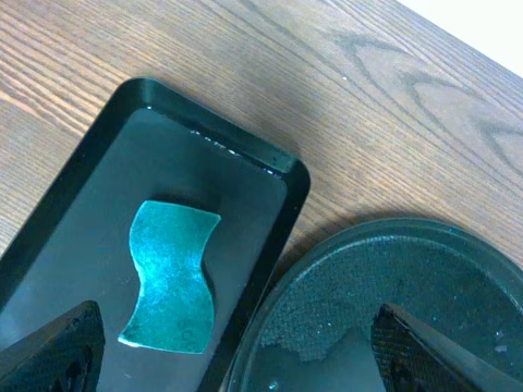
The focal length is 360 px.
lateral offset of the small rectangular tray located at (162, 151) from the gripper fingers? Give it in mm. No need to be exact.
72 left

Please tell me the depth of the small rectangular tray located at (162, 151) as seen from the camera. Give it in mm. No need to be exact.
334

Depth reading at the green sponge located at (172, 320)? Give it in mm. No need to be exact.
274

